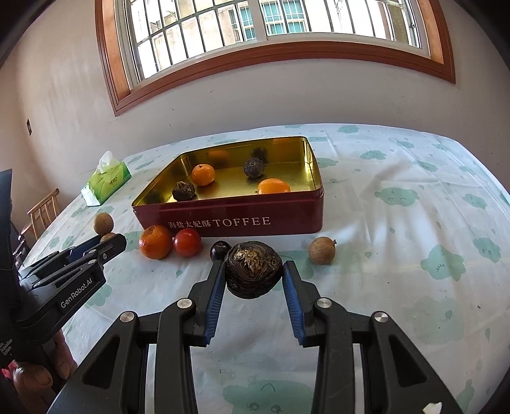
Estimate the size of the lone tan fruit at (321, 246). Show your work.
Physical span ≈ 2.5 cm
Edges: (320, 265), (323, 236)
Span in the image = √((323 - 320)² + (265 - 236)²) = 29 px
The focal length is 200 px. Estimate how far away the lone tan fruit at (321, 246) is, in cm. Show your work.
Distance from the camera = focal length · physical span / span in the image = 200 · 2.5 / 29 = 17.2 cm
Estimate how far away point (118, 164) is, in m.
0.431
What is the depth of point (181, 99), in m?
0.654
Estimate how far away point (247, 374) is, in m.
0.107
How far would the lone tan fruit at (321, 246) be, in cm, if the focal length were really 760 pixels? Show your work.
Distance from the camera = focal length · physical span / span in the image = 760 · 2.5 / 29 = 65.5 cm
